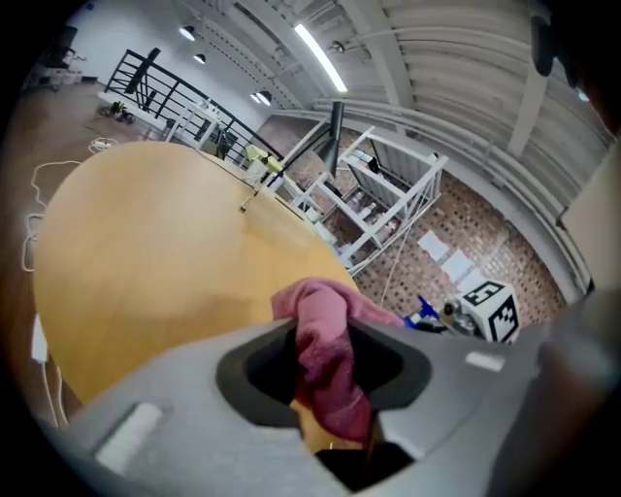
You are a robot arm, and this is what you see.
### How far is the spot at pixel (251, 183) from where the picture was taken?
About 59.2 centimetres from the camera.

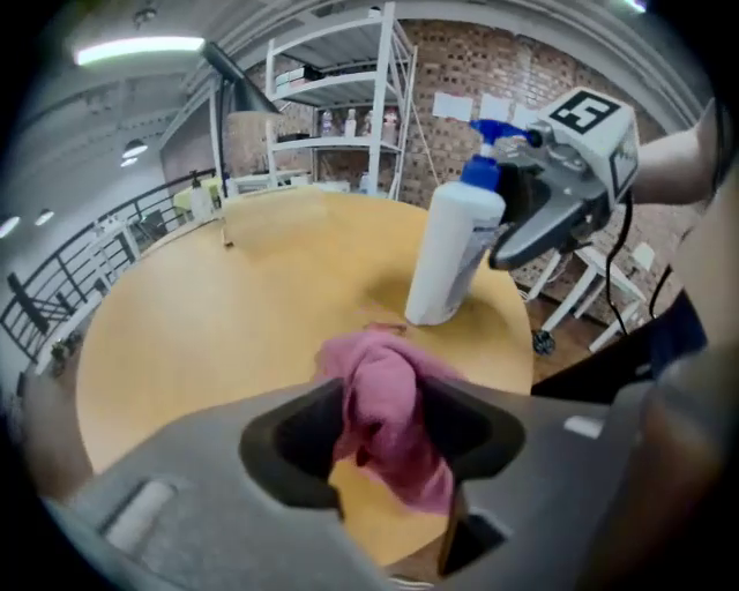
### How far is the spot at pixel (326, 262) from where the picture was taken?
About 27.1 centimetres from the camera.

